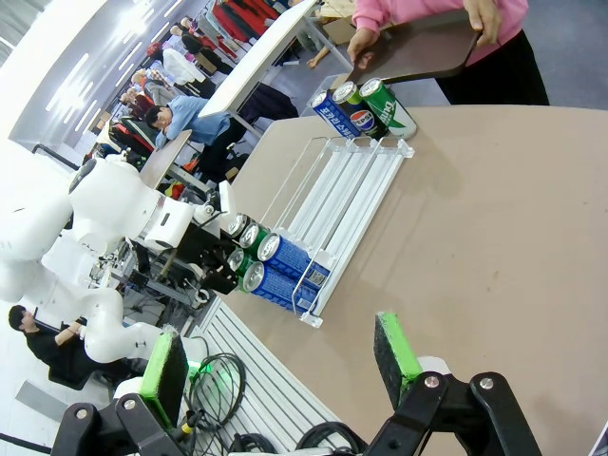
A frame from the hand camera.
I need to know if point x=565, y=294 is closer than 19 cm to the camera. No
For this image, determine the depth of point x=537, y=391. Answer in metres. I'd estimate 0.295 m.
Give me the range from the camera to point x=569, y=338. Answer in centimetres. 29.2 cm.
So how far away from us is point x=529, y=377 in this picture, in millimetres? 309 mm or so.
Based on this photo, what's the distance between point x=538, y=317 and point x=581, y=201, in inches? Around 6.3 in, point to point.
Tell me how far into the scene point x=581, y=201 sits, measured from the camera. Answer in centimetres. That's 33.3 cm.
